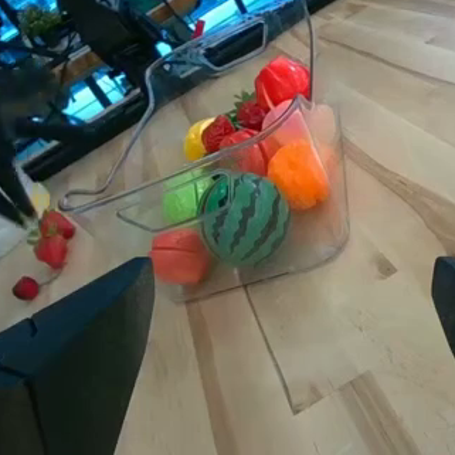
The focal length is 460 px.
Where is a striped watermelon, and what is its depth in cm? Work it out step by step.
Location: (244, 230)
Opposite edges: (242, 175), (249, 264)
Apparent size = √((249 − 242)² + (264 − 175)²) = 89 px
Actual size ≈ 5.7 cm
Distance from the camera = focal length × actual size ÷ apparent size = 460 × 5.7 ÷ 89 = 29.5 cm
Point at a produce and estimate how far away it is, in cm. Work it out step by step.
Location: (282, 80)
Opposite edges: (256, 88), (309, 73)
Apparent size = √((309 − 256)² + (88 − 73)²) = 55 px
Actual size ≈ 5.1 cm
Distance from the camera = focal length × actual size ÷ apparent size = 460 × 5.1 ÷ 55 = 42.7 cm
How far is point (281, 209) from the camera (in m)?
0.299
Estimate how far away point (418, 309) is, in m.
0.241
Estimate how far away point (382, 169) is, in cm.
34.4
